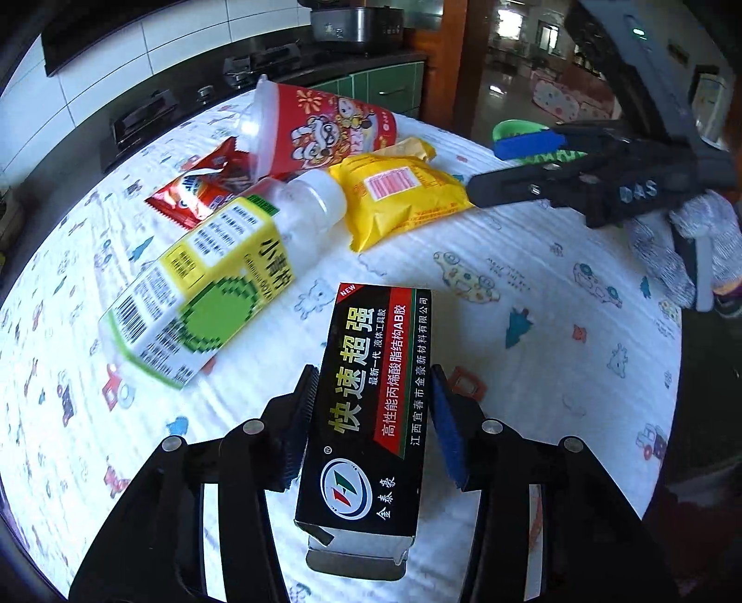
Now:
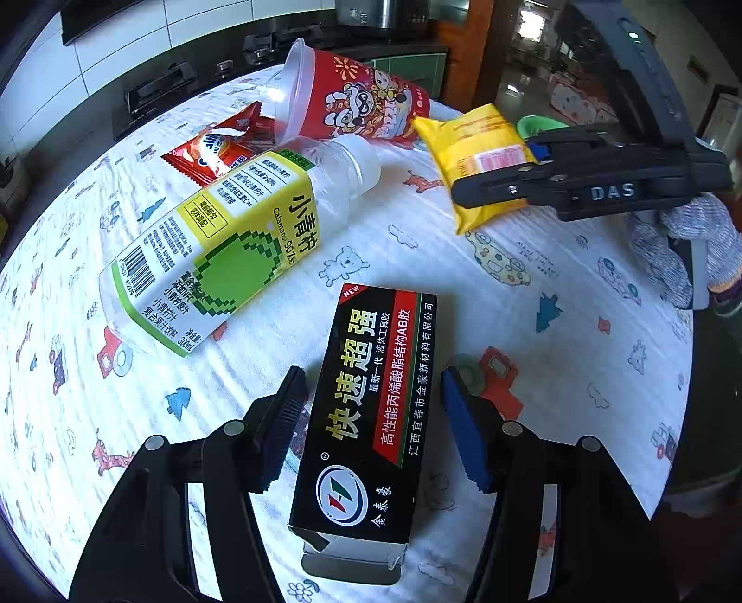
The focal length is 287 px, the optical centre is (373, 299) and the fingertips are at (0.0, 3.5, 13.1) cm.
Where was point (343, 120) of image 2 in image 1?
[311, 153]
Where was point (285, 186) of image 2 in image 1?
[253, 233]
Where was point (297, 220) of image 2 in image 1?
[268, 261]
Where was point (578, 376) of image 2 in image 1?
[552, 388]
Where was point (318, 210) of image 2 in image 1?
[288, 250]
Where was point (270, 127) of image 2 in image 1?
[245, 162]
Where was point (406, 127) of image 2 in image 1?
[373, 151]
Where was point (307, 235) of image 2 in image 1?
[280, 273]
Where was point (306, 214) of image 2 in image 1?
[276, 255]
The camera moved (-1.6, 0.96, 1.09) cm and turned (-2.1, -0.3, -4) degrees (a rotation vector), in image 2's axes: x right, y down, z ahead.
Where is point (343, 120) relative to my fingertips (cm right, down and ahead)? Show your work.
Match in image 1: (311, 153)
Lens distortion: too large to triangulate
Depth ~ 17.4 cm
Right of the camera ~ -2.1 cm
Down from the camera ~ -12.7 cm
Offset = (right, down, depth) - fingertips = (-2.1, -12.7, 17.4) - (0.0, 3.5, 13.1) = (-2.1, -16.2, 4.3) cm
Between the fingers? no
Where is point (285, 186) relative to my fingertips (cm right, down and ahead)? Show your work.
Match in image 1: (253, 233)
Lens distortion: too large to triangulate
Depth ~ 11.3 cm
Right of the camera ~ -3.8 cm
Down from the camera ~ -4.9 cm
Offset = (right, down, depth) - fingertips = (-3.8, -4.9, 11.3) - (0.0, 3.5, 13.1) = (-3.8, -8.4, -1.8) cm
Between the fingers? no
